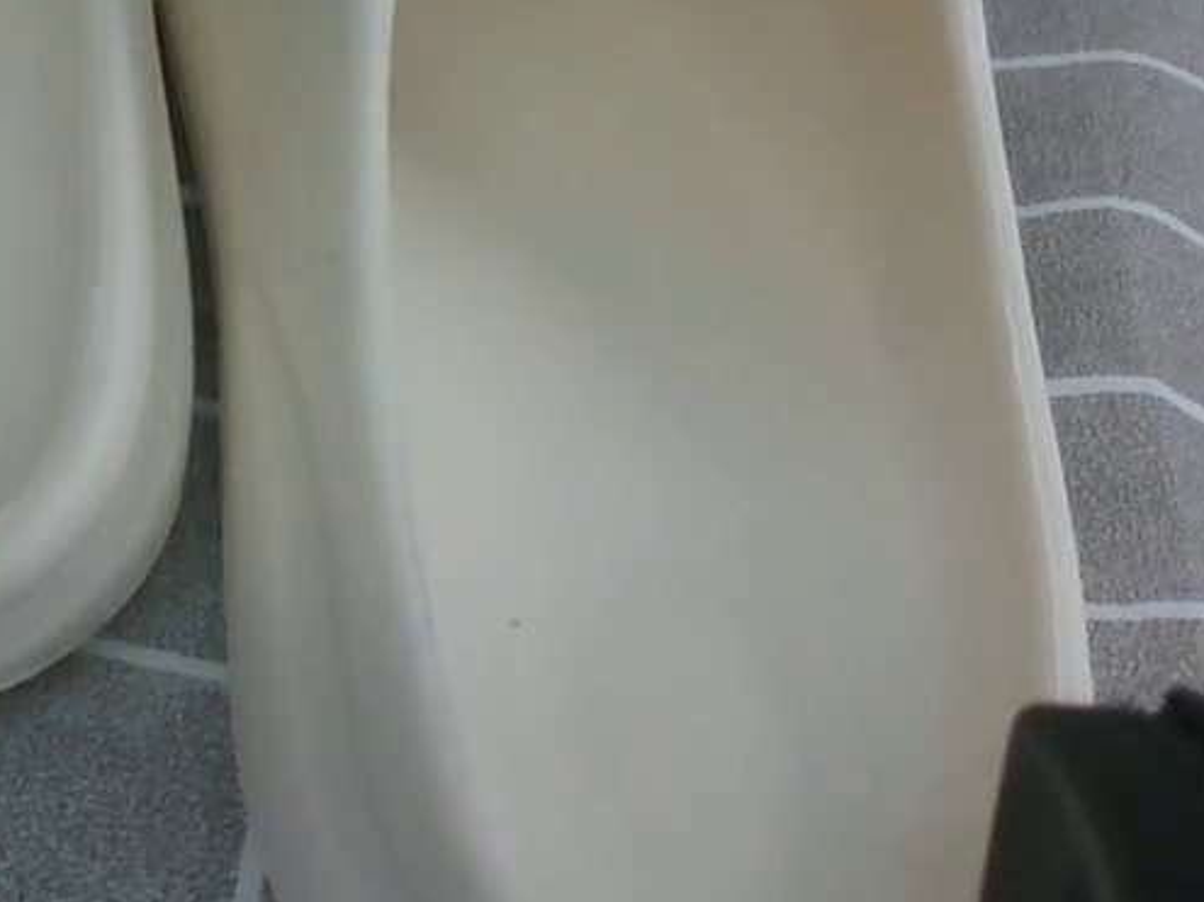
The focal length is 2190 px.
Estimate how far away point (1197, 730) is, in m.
0.111
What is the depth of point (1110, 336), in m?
0.318
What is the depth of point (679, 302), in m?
0.281
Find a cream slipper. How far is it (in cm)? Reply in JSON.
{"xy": [621, 285], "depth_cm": 28.1}
